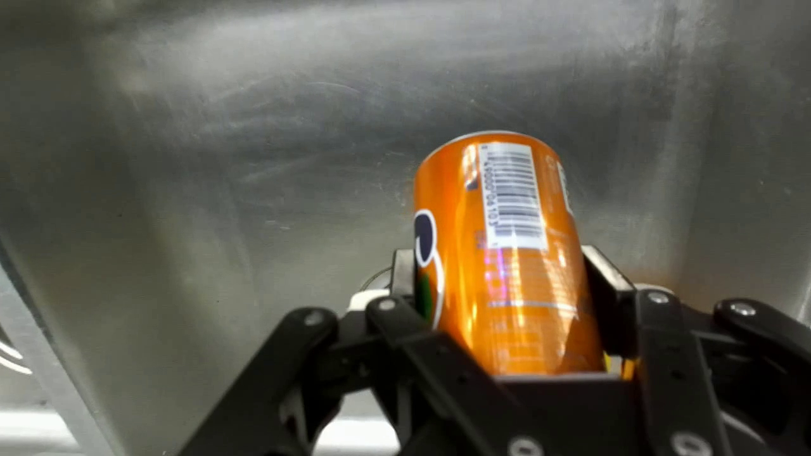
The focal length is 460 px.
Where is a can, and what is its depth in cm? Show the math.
Pixel: (501, 253)
Edge pixels: (416, 278), (579, 242)
Size in pixels = sqrt((579 - 416)^2 + (278 - 242)^2) = 167 px
True size ≈ 5.3 cm
Distance = focal length * true size / size in pixels = 460 * 5.3 / 167 = 14.6 cm
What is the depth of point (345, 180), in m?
0.318
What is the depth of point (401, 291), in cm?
13.9
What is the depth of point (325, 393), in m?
0.114
